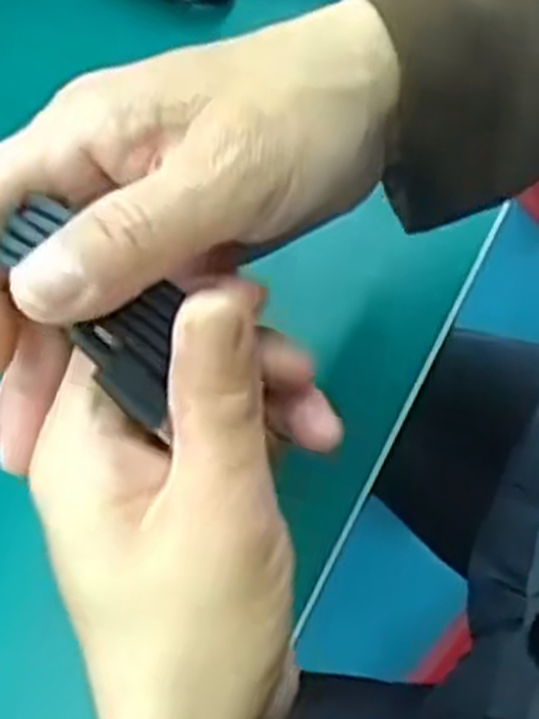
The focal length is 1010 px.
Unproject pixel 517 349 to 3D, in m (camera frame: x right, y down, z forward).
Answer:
(0.149, -0.006, 0.606)

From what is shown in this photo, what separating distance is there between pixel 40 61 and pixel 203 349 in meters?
0.31

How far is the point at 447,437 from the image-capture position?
2.052 ft

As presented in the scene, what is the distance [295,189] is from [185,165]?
1.05 inches

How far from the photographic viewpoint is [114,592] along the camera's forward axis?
0.23 m

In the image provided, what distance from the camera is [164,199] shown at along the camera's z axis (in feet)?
0.76

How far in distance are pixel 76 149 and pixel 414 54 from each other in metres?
0.09

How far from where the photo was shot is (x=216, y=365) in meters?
0.23

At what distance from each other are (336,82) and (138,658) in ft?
0.47

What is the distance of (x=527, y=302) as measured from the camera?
1.09 m

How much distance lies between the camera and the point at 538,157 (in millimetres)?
299

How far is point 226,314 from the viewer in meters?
0.23

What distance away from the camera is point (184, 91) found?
0.24 m

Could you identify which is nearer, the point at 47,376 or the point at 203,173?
the point at 203,173

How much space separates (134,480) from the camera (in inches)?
9.46

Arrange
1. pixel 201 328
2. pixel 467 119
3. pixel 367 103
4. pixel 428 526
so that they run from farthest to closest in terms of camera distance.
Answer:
pixel 428 526 > pixel 467 119 > pixel 367 103 > pixel 201 328

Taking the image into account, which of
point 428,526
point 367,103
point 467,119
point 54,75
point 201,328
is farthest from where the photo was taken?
point 428,526

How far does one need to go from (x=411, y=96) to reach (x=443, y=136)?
0.02 metres

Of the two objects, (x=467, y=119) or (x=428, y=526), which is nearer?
(x=467, y=119)

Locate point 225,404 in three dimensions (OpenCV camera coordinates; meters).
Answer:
(-0.010, 0.010, 0.231)

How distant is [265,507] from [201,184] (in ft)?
0.25

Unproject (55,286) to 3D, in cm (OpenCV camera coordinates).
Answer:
(-4.8, -1.6, 22.7)

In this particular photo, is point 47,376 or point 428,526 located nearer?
point 47,376
